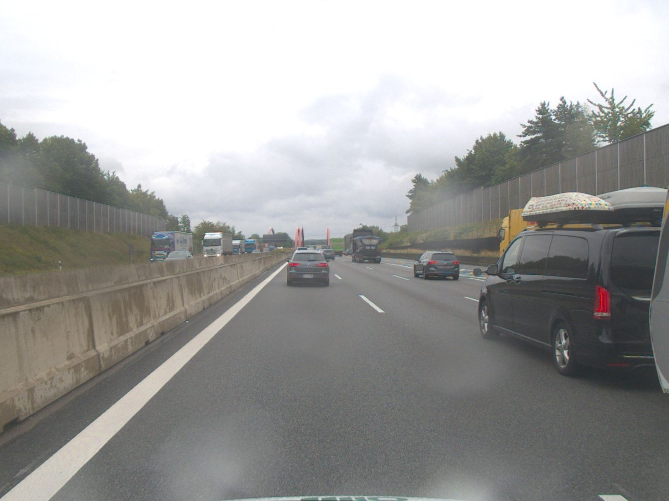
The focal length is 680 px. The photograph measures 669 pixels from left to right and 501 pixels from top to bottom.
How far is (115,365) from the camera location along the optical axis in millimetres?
8494

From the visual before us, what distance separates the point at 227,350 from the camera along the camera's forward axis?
10.0 m

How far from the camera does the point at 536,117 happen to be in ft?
261

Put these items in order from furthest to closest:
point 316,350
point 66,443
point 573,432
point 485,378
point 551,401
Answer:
1. point 316,350
2. point 485,378
3. point 551,401
4. point 573,432
5. point 66,443

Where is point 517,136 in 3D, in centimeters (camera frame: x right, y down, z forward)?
(2168, -1289, 8031)

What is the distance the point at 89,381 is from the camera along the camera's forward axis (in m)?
7.43

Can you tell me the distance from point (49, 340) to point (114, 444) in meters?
1.76

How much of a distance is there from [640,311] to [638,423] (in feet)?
3.49

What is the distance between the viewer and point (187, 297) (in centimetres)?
1431

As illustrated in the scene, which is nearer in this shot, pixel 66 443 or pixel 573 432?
pixel 66 443

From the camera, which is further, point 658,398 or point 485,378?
point 485,378

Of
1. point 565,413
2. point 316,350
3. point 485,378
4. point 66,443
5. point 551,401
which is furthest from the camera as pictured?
point 316,350

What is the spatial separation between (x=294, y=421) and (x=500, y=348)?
5.46 m

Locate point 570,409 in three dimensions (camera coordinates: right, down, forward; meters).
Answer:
(2.30, 1.48, 6.65)

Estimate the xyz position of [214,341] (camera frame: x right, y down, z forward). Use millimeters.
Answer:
(-1969, 1422, 11057)

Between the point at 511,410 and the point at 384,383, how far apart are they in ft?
5.58

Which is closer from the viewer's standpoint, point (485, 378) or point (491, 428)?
point (491, 428)

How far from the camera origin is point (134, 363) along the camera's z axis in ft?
29.0

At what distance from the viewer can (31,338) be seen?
20.2ft

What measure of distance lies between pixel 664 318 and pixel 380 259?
68.2 m

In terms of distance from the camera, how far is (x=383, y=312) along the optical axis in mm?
16383

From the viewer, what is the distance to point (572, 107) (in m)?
75.4

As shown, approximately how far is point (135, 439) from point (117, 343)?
348cm
